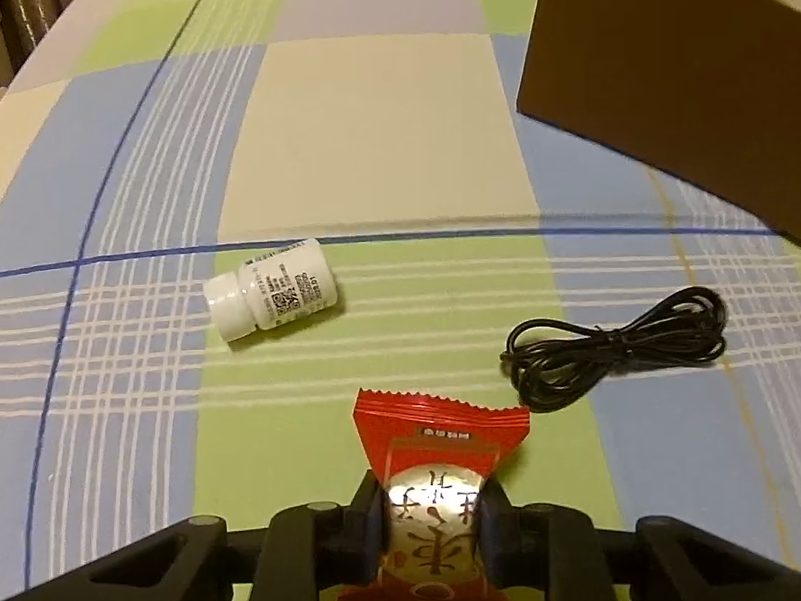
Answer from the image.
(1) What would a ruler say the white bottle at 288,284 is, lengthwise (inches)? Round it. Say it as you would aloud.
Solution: Two inches.
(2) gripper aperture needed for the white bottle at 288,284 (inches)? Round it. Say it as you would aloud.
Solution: One inch.
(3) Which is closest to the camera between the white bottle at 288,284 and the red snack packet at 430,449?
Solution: The red snack packet.
